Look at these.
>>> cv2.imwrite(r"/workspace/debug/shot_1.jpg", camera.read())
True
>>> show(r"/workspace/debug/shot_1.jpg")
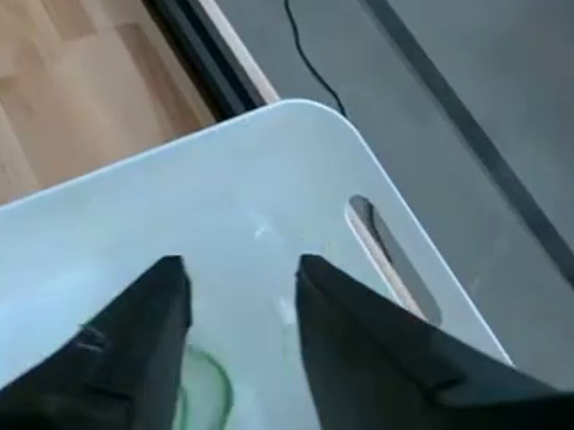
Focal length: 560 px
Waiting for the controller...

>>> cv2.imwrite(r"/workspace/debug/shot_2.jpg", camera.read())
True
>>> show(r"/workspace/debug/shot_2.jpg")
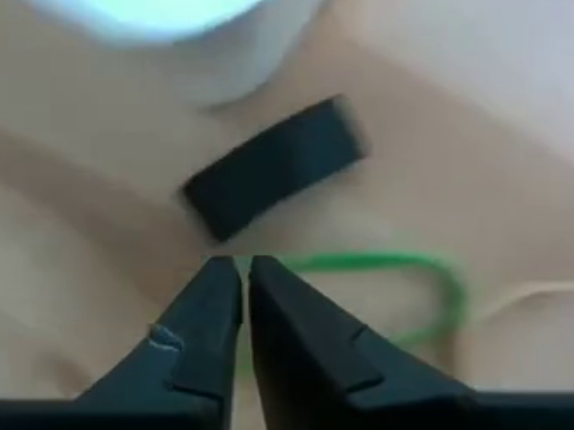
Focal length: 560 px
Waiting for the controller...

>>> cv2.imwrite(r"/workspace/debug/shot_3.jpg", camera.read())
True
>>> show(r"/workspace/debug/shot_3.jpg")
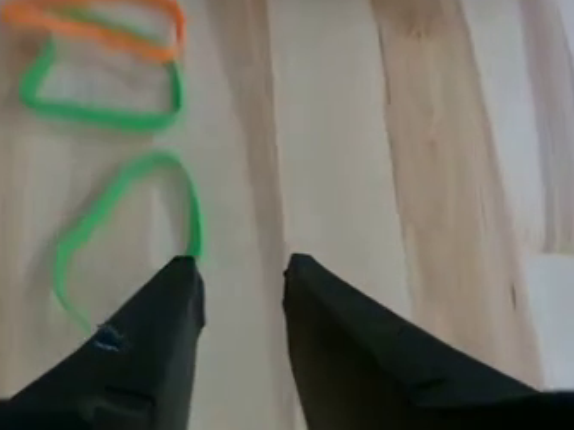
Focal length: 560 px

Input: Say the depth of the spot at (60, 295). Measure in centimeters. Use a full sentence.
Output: The distance between the lens and the spot at (60, 295) is 17.5 cm.
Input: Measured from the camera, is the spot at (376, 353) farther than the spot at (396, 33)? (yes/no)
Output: No.
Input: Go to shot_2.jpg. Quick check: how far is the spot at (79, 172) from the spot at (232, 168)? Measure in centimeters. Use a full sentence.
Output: The distance separating the spot at (79, 172) and the spot at (232, 168) is roughly 5.4 cm.
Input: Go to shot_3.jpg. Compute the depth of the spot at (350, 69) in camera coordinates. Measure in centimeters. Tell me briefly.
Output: The spot at (350, 69) is at a depth of 22.9 cm.
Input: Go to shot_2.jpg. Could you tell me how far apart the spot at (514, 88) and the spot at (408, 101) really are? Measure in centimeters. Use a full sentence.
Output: The 3D distance between the spot at (514, 88) and the spot at (408, 101) comes to 3.1 cm.
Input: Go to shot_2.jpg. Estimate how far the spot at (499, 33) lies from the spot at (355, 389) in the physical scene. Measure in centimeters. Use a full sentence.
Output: The estimated distance from the spot at (499, 33) to the spot at (355, 389) is 14.6 cm.
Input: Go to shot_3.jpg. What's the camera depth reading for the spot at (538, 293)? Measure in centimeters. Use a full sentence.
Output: The range from the camera to the spot at (538, 293) is 21.6 cm.
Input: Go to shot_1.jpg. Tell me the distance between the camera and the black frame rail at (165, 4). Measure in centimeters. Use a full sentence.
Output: The distance between the lens and the black frame rail at (165, 4) is 28.7 cm.
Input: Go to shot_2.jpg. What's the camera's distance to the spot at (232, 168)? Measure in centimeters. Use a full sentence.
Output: The estimated depth of the spot at (232, 168) from the camera is 15.6 cm.
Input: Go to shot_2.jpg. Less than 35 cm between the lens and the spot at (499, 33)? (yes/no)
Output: Yes.
